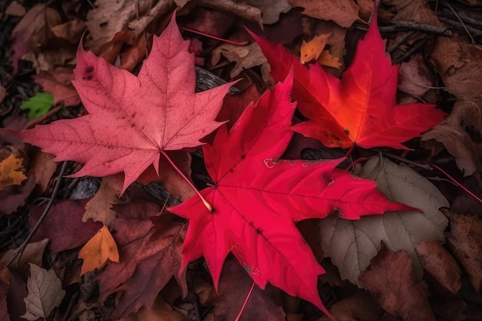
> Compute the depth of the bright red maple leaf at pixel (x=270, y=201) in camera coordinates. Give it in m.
0.233 metres.
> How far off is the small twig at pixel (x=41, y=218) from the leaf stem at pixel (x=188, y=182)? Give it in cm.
8.9 centimetres.
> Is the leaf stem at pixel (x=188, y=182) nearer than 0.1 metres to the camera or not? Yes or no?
No.
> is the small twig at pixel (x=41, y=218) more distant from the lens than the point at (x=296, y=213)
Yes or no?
Yes.
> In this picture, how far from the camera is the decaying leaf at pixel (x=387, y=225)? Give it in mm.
244 millimetres.
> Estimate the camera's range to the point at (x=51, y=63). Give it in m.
0.316 metres.
